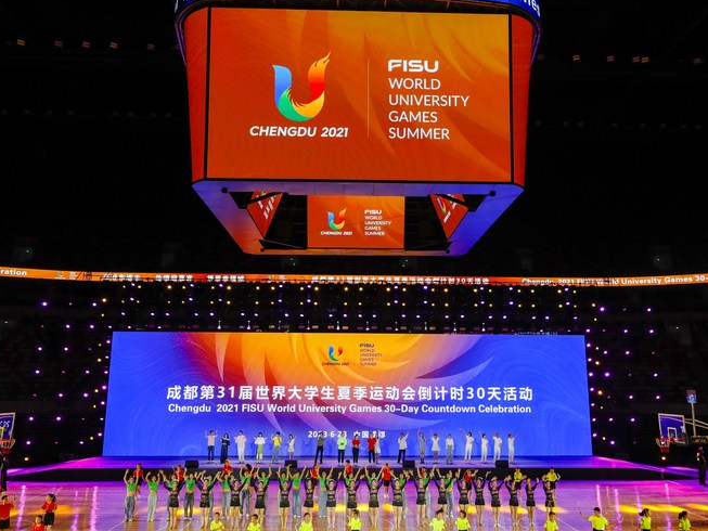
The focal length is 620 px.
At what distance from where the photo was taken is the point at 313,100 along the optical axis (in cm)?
717

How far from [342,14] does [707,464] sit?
3080 cm

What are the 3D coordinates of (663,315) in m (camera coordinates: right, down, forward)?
(16.76, 2.72, 33.75)

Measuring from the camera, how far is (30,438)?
29.1m

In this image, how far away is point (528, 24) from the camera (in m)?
7.61

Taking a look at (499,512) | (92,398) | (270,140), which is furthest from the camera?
(92,398)

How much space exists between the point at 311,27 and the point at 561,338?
87.7 feet

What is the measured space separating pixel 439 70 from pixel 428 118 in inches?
23.7

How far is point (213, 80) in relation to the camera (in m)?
7.19

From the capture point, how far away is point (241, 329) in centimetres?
3025

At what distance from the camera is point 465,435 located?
2959 cm

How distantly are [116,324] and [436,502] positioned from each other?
17.6 meters

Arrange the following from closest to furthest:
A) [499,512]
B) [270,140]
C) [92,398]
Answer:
[270,140], [499,512], [92,398]

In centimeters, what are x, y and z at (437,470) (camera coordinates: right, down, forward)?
(319, 783, 2387)

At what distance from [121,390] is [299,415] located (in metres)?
8.49

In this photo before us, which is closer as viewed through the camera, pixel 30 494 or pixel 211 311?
pixel 30 494

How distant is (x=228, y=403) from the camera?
29721 millimetres

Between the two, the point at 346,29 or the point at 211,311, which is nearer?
the point at 346,29

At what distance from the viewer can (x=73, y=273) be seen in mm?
30733

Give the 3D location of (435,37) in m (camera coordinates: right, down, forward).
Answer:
(0.97, -2.73, 7.42)

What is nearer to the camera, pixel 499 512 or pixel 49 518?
pixel 49 518

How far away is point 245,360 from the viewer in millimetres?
30080

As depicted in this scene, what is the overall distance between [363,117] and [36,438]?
2868cm
